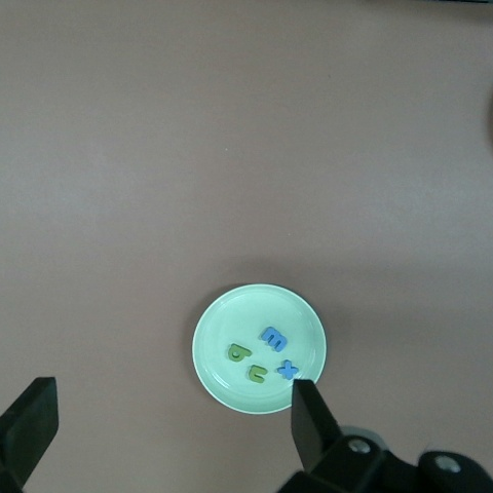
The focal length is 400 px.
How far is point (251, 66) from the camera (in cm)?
59.2
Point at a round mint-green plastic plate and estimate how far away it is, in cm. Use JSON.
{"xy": [259, 338], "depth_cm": 61.6}
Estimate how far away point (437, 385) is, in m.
0.63
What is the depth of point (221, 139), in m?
0.60
